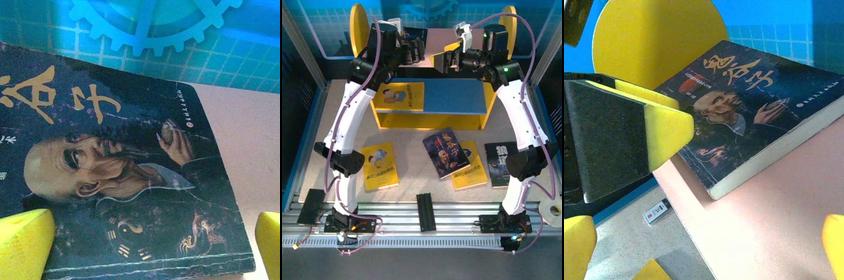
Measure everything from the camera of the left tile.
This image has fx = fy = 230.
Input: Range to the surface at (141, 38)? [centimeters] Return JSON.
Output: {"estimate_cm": 35.2}
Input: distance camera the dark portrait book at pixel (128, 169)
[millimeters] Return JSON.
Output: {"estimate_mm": 132}
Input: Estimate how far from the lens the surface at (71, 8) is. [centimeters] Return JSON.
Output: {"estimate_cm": 30.6}
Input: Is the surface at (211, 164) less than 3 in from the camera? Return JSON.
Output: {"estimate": false}
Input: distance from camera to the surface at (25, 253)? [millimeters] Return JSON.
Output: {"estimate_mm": 77}
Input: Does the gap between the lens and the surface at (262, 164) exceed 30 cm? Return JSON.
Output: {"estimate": false}
